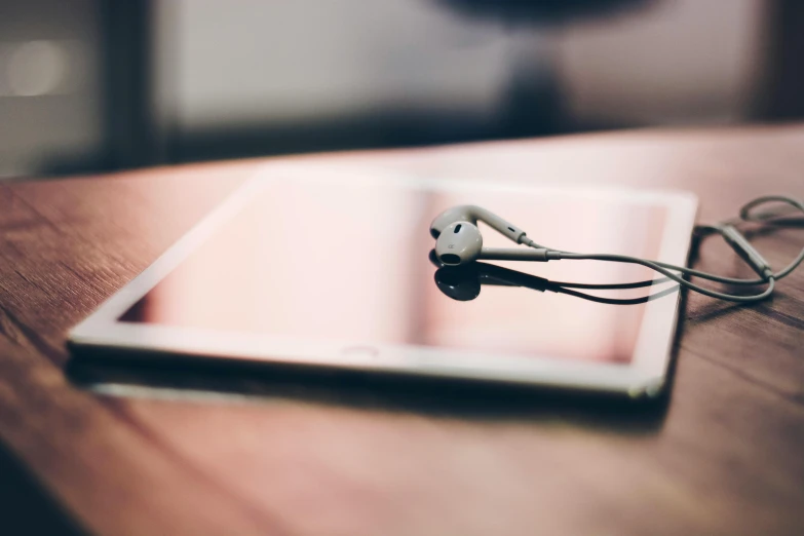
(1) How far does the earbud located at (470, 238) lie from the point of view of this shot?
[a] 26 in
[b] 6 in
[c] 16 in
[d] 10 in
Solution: [c]
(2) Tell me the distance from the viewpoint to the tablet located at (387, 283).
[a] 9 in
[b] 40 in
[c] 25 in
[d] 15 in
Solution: [d]
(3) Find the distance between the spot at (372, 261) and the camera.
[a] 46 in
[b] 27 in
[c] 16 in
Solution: [c]
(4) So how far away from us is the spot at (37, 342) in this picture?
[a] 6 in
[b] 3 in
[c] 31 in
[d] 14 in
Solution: [d]
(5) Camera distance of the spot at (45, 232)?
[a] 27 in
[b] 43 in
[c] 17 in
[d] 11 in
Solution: [c]
